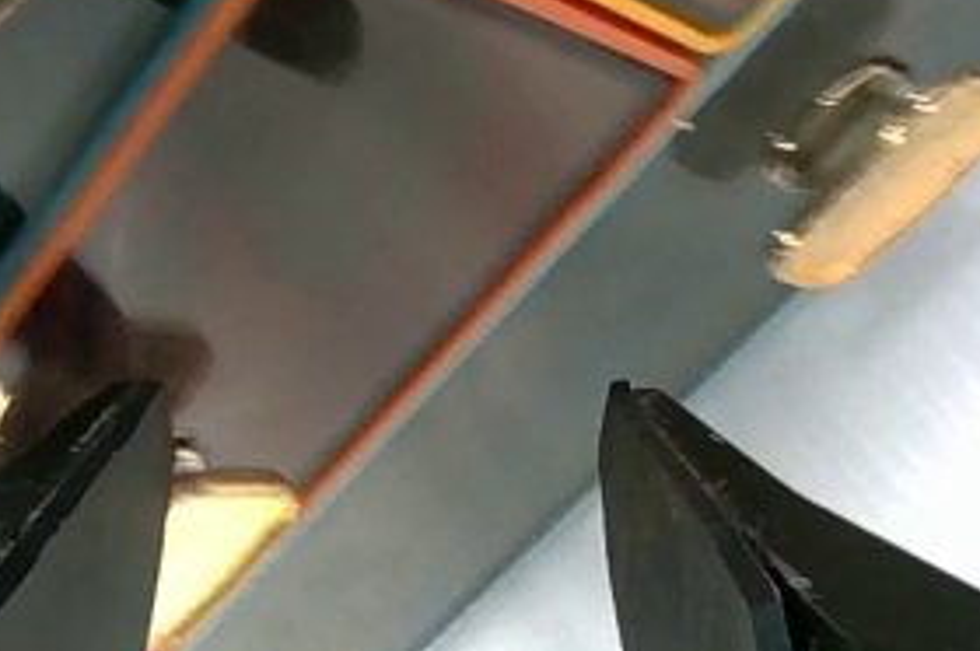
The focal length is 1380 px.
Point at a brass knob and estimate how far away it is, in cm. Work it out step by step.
Pixel: (876, 148)
Opposite edges: (775, 244), (955, 77)
Apparent size = sqrt((955 - 775)^2 + (244 - 77)^2) = 246 px
Actual size ≈ 3.2 cm
Depth = focal length * actual size / apparent size = 1380 * 3.2 / 246 = 18.0 cm
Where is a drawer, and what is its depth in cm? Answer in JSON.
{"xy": [288, 246], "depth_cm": 14.6}
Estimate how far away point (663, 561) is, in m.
0.114
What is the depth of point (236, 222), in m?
0.137
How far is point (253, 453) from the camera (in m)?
0.177
